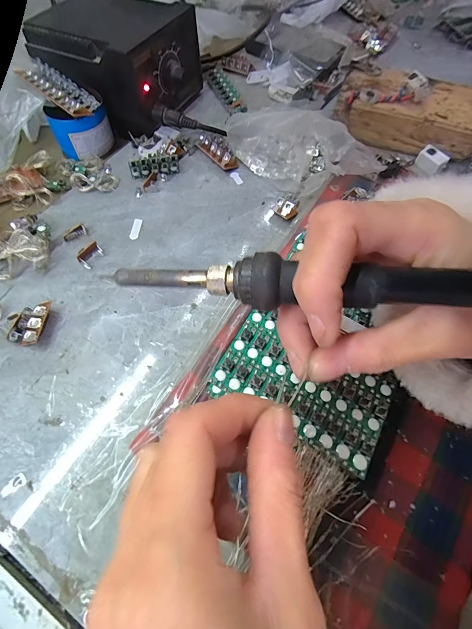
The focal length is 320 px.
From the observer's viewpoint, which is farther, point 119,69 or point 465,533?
point 119,69

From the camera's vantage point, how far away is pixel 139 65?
278 millimetres

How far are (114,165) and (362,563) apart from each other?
1.218 ft

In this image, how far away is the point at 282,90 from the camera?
1.231 feet

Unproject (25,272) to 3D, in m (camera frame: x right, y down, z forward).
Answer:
(-0.175, -0.036, 0.260)

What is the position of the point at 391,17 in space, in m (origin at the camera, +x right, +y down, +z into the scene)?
(0.223, -0.430, 0.455)

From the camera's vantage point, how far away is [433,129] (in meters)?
0.322

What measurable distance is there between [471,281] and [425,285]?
1.4cm

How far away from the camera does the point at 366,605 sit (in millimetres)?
191

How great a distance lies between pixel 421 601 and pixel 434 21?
0.665m

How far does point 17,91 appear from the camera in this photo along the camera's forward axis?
297mm

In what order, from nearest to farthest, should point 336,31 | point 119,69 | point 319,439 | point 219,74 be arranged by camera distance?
point 319,439 < point 119,69 < point 219,74 < point 336,31

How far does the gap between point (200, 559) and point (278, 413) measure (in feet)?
0.163

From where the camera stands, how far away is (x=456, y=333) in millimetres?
122

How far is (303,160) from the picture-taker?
32.1 centimetres

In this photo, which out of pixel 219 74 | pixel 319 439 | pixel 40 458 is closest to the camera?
pixel 319 439

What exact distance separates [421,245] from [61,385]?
23.0cm

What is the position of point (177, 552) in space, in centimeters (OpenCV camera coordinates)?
(-1.4, 5.4, 7.6)

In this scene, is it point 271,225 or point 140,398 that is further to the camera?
point 271,225

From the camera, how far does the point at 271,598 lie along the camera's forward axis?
87 mm

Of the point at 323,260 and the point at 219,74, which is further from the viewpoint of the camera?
the point at 219,74

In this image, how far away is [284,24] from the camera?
417 millimetres

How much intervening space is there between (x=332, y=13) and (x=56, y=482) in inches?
25.84
